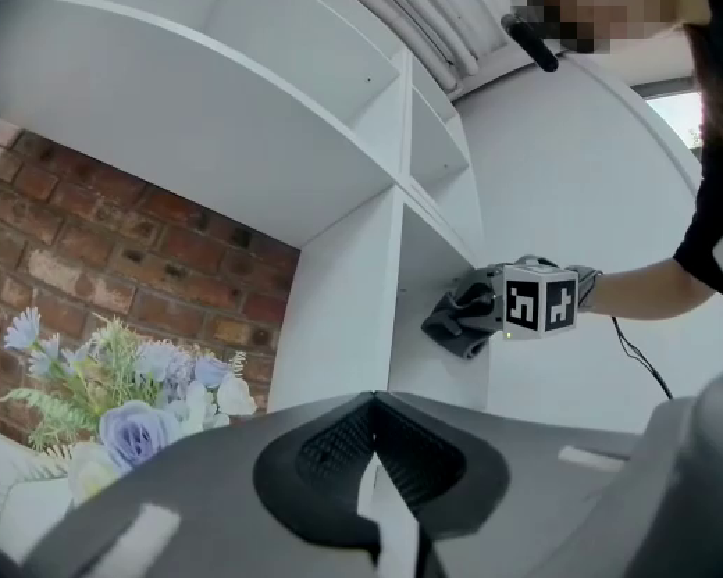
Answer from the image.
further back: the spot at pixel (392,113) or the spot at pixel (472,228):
the spot at pixel (472,228)
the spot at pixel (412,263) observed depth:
34.3 cm
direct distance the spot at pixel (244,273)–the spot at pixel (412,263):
30.9 cm
